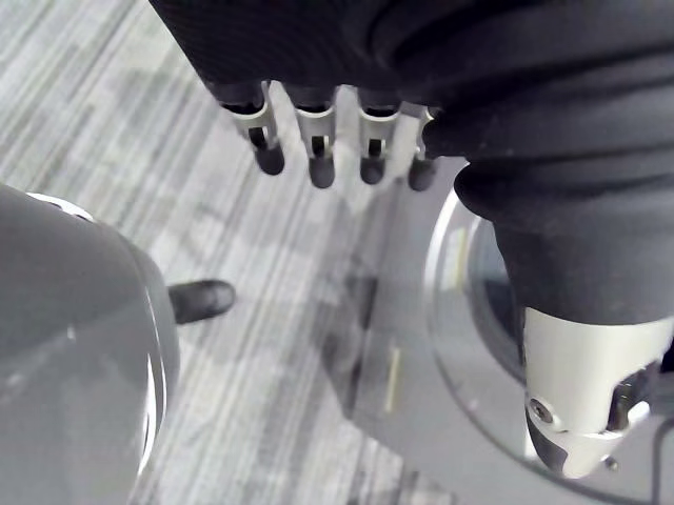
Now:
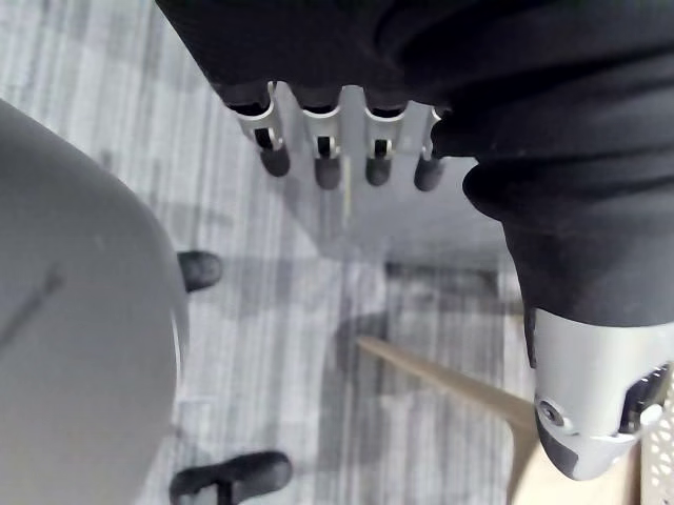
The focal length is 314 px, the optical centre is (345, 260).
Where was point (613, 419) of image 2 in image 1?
on the gripper
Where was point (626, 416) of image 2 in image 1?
on the gripper
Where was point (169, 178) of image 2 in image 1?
[220, 328]
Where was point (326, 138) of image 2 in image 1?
on the gripper
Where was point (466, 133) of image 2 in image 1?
on the gripper
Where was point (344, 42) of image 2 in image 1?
on the gripper
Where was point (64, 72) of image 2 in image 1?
[152, 218]
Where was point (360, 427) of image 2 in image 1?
out of view
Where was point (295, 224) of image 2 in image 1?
[328, 384]
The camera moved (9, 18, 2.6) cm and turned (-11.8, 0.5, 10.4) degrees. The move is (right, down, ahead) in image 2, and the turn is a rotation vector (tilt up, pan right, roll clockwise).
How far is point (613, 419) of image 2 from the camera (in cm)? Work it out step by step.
Same point in image 1: it moves with the camera, so can't triangulate
Depth by eye ≈ 8.1 cm
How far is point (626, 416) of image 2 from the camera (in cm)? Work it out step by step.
Same point in image 1: it moves with the camera, so can't triangulate
Depth by eye ≈ 7.9 cm
